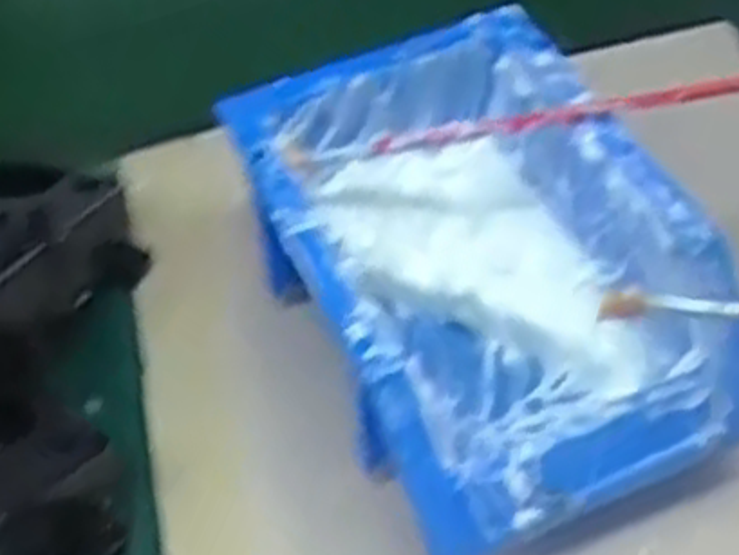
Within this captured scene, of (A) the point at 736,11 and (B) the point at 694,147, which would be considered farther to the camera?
(A) the point at 736,11

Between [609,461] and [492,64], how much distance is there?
0.533 feet

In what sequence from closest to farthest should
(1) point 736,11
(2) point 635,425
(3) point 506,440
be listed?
(2) point 635,425
(3) point 506,440
(1) point 736,11

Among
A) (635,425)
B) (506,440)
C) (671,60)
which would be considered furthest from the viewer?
(671,60)

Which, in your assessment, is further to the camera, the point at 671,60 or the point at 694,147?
the point at 671,60

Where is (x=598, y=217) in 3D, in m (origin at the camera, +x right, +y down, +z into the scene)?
(0.080, -0.021, 0.438)

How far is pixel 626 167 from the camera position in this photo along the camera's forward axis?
420 millimetres

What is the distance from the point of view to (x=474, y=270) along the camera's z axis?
18.35 inches

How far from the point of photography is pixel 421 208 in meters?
0.481

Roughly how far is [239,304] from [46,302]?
71 mm

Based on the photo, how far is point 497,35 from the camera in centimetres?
46.9

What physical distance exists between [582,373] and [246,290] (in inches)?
5.21

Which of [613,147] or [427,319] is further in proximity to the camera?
[427,319]

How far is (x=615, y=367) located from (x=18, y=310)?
0.210 meters

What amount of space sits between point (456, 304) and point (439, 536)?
0.351ft

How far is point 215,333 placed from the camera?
0.481m

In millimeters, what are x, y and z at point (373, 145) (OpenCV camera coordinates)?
(1, -48, 455)

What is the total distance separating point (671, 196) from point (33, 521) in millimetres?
232

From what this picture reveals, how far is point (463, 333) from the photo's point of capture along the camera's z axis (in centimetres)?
46.7

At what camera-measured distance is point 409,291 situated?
0.468 metres

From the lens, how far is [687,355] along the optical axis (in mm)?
403

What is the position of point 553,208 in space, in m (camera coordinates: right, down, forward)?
(0.068, -0.025, 0.464)

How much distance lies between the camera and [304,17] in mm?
941
